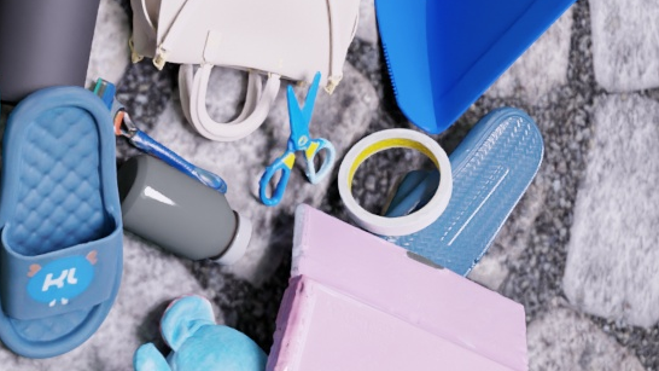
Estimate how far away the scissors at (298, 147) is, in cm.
90.2
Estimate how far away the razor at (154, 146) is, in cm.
87.3
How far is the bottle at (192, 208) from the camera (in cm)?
85.9
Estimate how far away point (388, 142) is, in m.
0.928
